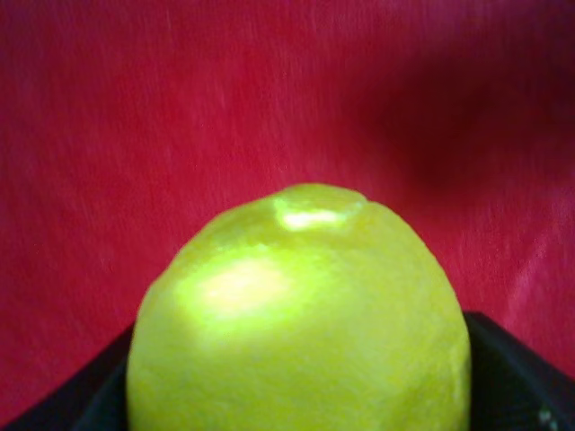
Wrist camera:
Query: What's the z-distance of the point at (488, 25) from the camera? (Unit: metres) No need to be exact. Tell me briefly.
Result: In this image, the depth of the point at (488, 25) is roughly 0.23m.
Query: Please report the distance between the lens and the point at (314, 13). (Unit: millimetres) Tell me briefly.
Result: From where the picture was taken, the point at (314, 13) is about 239mm away.
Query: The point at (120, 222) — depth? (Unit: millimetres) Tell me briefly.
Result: In this image, the depth of the point at (120, 222) is roughly 264mm.
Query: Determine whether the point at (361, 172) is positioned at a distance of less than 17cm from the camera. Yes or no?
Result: No.
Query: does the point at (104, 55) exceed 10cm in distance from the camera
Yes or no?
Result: Yes.
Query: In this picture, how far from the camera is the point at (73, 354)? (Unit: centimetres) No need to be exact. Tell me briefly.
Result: The point at (73, 354) lies at roughly 28cm from the camera.
